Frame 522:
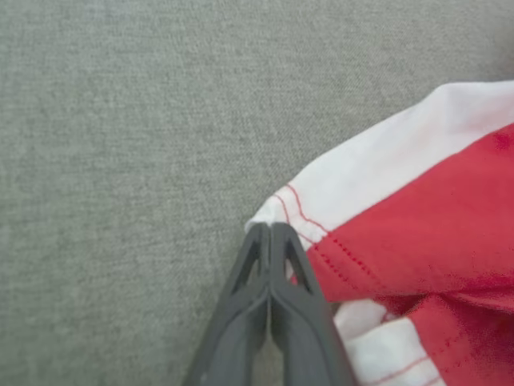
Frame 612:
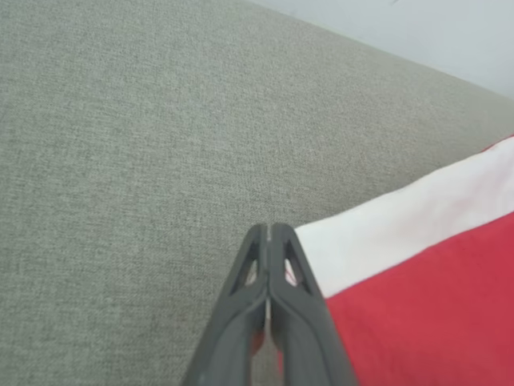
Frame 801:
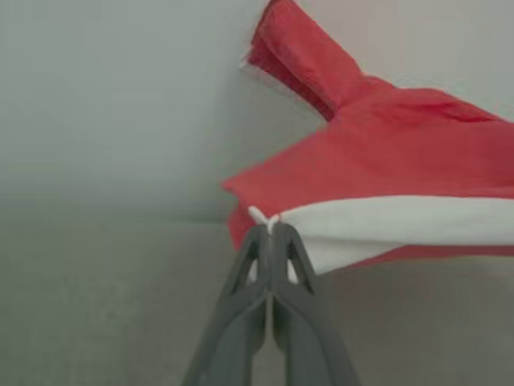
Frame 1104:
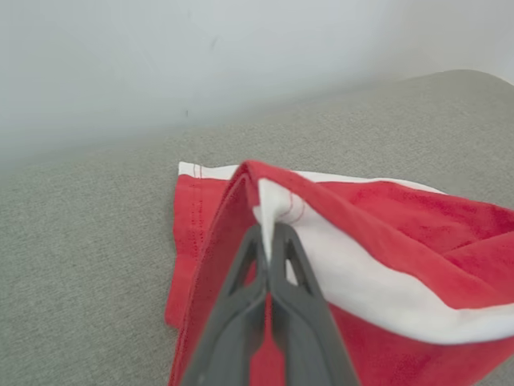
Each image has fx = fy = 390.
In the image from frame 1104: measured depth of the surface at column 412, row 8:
53.4 cm
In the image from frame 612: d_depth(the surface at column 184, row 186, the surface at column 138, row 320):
3.6 cm
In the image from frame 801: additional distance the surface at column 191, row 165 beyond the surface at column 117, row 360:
23.3 cm
